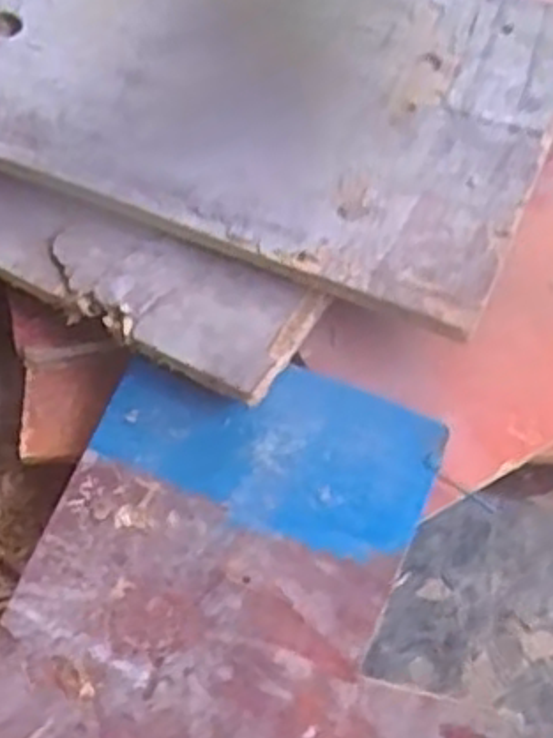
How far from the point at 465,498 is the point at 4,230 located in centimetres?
28.3

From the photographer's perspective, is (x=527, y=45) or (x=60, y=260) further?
(x=527, y=45)

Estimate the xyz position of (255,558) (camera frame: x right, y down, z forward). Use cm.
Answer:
(-1.0, 9.1, 50.8)

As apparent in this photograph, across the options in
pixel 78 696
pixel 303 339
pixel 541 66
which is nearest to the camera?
pixel 78 696

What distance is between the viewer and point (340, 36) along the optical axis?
626 millimetres

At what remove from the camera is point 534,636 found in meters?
0.534

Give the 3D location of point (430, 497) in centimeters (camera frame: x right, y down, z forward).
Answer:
(7.4, 6.3, 52.9)

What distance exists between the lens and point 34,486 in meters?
0.562

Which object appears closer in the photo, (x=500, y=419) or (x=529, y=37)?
(x=500, y=419)

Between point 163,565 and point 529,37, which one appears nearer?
point 163,565

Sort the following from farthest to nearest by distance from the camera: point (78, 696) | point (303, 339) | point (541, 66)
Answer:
point (541, 66), point (303, 339), point (78, 696)

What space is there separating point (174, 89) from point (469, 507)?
28.2cm

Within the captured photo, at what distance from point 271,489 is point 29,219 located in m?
0.197

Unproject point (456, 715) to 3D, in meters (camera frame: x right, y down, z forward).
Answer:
(0.080, 0.155, 0.480)

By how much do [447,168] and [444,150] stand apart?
1.1cm

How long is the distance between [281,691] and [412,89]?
0.334 metres

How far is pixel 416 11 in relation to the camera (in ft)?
2.075

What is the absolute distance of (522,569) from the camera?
0.551 m

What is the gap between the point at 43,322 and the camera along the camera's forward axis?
566 mm

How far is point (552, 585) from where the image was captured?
21.51 inches

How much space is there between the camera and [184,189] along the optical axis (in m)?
0.572

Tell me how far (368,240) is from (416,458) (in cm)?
11.7

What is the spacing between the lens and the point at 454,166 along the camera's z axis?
0.583 m
